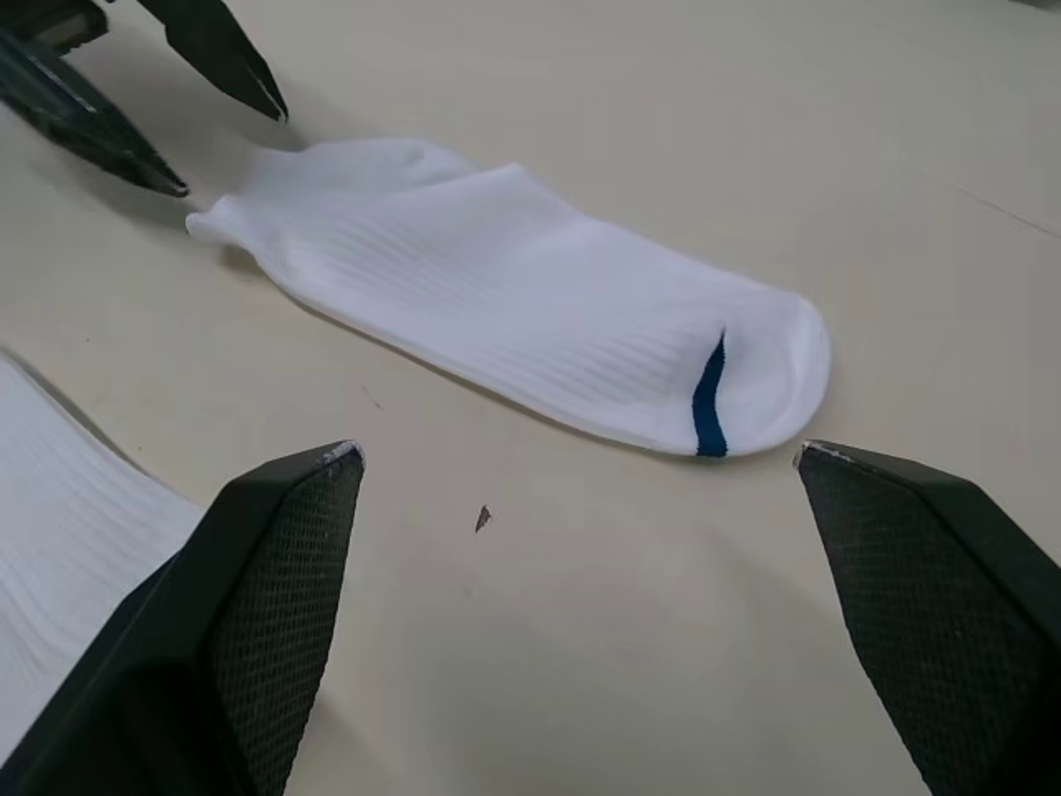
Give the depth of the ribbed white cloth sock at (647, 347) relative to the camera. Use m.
0.208

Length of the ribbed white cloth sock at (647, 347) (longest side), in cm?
22.1

